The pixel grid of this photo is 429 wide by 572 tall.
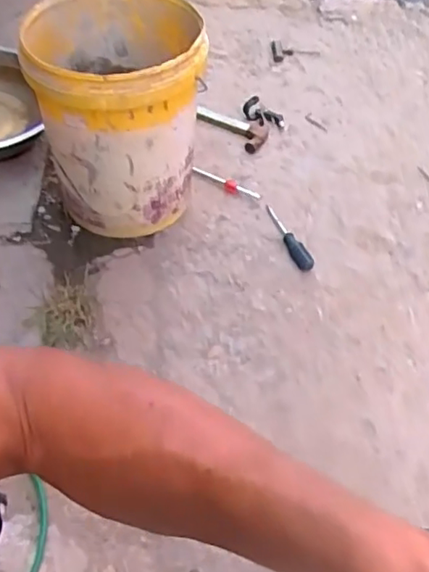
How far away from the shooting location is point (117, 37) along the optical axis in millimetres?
1108

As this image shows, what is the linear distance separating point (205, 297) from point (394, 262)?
41.5cm

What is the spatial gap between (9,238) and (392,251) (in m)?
0.784

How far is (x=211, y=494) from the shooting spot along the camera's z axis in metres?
0.296

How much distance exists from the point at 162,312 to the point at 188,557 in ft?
1.354

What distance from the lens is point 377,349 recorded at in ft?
3.443

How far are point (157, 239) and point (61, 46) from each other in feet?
1.333

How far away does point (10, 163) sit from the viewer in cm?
130.3

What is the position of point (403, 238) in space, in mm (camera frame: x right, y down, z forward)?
(408, -102, 1271)

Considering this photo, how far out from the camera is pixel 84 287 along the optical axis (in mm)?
1052

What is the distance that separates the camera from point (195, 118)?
1452 millimetres

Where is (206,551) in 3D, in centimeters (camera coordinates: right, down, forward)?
(-1.1, 37.6, 83.7)

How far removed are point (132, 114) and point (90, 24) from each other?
0.950 feet

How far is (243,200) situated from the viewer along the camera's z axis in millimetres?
1282

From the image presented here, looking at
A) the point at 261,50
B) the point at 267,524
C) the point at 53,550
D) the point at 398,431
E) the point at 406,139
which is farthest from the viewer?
the point at 261,50

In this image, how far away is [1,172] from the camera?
4.215ft

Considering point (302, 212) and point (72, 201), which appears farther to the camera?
point (302, 212)

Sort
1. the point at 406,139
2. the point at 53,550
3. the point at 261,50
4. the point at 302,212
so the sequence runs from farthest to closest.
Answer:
1. the point at 261,50
2. the point at 406,139
3. the point at 302,212
4. the point at 53,550

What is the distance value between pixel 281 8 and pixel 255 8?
13.7 centimetres

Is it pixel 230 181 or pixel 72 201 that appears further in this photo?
pixel 230 181

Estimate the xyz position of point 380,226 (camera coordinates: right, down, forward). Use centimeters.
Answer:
(36.6, -13.1, 129.1)

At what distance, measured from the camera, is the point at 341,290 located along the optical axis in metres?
1.142

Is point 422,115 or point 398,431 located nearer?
point 398,431
